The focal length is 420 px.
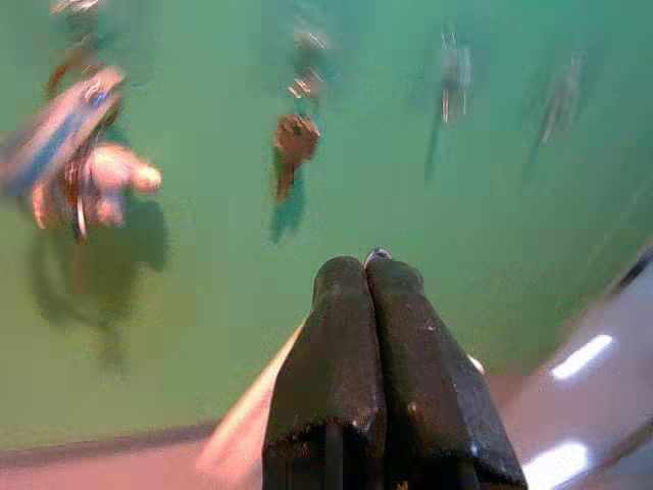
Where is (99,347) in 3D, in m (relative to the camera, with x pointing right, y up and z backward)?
(-0.143, -0.064, -0.257)

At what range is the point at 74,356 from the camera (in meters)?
0.255

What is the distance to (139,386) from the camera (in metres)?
0.294

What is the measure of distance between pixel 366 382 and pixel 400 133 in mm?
196

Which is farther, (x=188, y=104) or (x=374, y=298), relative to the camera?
(x=188, y=104)

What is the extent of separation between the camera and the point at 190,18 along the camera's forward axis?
6.49 inches

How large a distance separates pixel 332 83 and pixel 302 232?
0.090 meters

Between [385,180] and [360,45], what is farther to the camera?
[385,180]

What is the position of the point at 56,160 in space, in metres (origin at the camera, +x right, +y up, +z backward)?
(-0.112, 0.034, -0.170)

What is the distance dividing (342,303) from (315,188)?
0.170 metres

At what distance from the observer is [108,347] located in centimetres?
25.9

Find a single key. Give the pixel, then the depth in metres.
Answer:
(293, 142), 0.214 metres

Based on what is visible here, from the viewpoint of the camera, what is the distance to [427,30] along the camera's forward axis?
201mm

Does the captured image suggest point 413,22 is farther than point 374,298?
Yes

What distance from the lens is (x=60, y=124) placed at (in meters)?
0.166

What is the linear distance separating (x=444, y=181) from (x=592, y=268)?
260mm

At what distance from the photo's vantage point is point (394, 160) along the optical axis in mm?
245

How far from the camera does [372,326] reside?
0.071 metres
